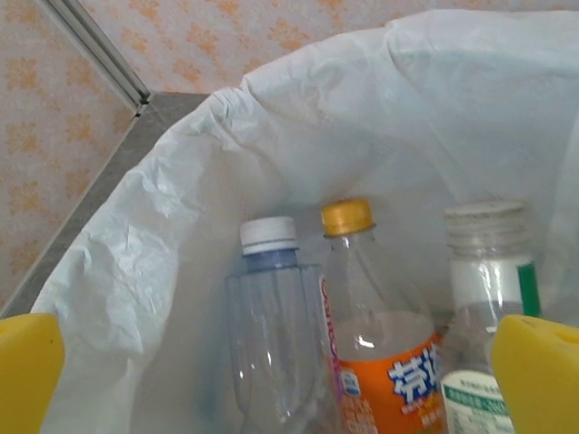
- Were the yellow-capped bottle located at [383, 330] and the white cap located at [265, 233] swapped, would the camera then see the white cap located at [265, 233] to the left or right of the yellow-capped bottle located at [383, 330]?
= right
- After mirroring the image left-to-right, would the yellow-capped bottle located at [383, 330] sit to the right or left of the white cap located at [265, 233]?
= left
